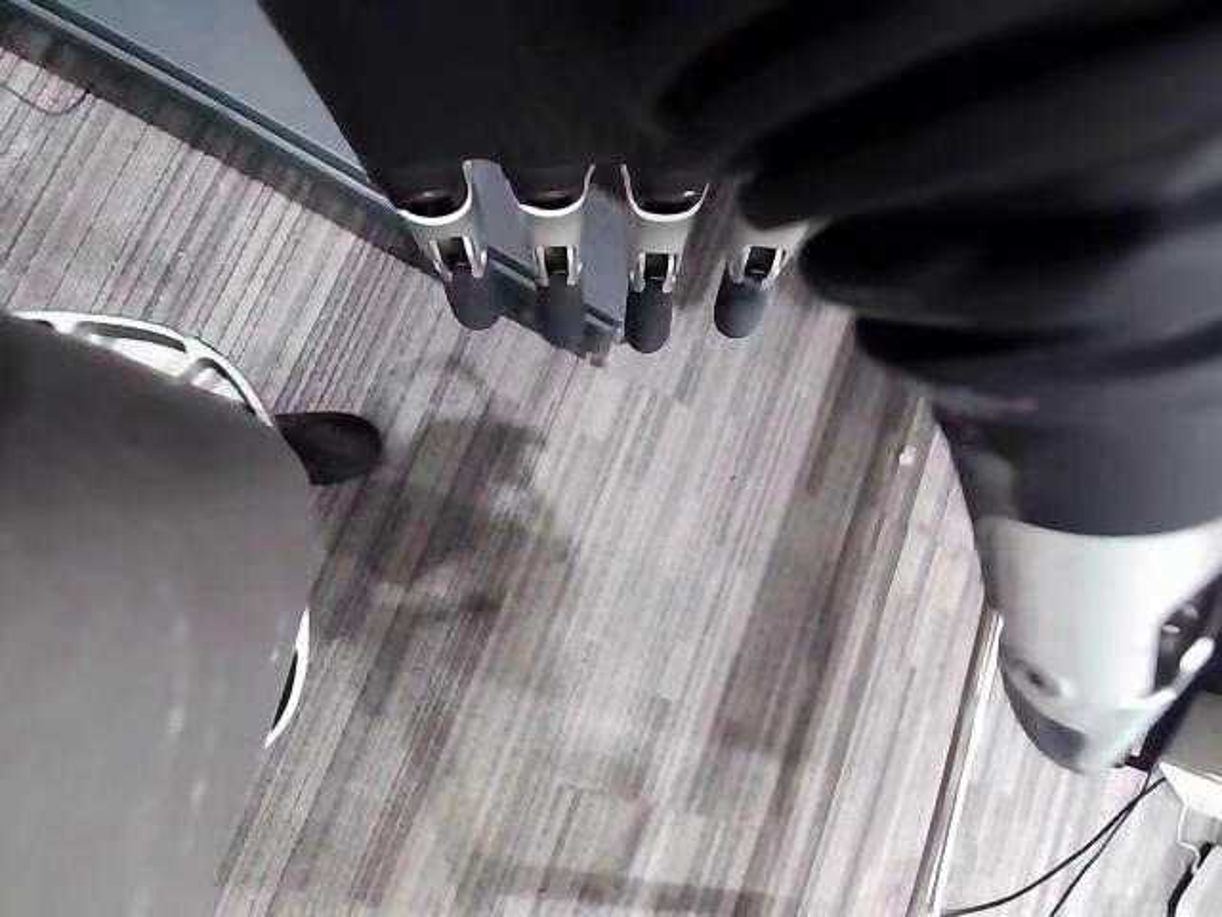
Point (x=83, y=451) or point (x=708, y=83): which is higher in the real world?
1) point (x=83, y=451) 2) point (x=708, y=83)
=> 2) point (x=708, y=83)
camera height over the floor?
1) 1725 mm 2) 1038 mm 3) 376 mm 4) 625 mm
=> 4) 625 mm
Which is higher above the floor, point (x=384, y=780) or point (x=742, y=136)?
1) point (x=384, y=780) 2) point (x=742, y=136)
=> 2) point (x=742, y=136)
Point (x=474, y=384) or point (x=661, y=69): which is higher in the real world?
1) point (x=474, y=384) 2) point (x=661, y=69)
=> 2) point (x=661, y=69)
